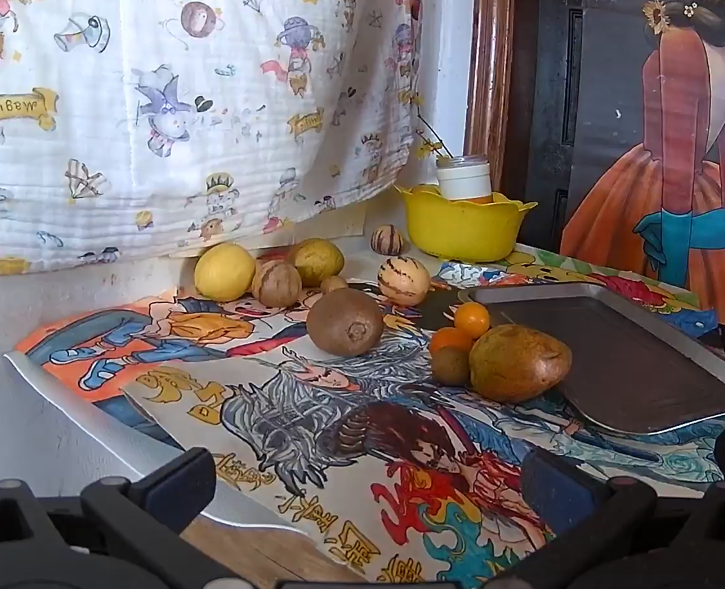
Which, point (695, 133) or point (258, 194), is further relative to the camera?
point (695, 133)

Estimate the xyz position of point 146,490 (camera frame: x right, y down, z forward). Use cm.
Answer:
(-4.7, 4.2, 9.0)

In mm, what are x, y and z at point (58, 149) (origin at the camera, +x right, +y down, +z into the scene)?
(-214, -107, 277)

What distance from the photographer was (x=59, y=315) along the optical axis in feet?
1.120

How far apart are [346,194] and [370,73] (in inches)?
7.20

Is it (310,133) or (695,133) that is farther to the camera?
(695,133)

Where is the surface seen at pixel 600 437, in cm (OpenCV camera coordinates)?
(15.2, 8.8, 26.6)

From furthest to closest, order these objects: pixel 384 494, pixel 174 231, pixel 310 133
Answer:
pixel 310 133, pixel 174 231, pixel 384 494

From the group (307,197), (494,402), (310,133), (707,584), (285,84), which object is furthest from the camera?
(307,197)

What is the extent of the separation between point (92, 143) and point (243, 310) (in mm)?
207

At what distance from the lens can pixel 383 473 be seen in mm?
200

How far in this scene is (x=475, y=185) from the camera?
0.675 m

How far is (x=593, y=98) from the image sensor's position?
2.898 feet

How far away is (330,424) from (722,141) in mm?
1016

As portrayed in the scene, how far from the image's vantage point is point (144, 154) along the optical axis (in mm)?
332

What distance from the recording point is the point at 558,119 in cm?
93.5

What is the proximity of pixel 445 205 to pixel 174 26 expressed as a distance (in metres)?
0.435

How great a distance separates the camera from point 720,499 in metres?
0.068

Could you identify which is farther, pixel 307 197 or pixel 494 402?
pixel 307 197

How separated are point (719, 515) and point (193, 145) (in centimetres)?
40.2

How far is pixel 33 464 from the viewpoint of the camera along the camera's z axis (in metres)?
0.313

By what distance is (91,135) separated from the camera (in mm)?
295

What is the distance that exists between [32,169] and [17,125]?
0.115 feet
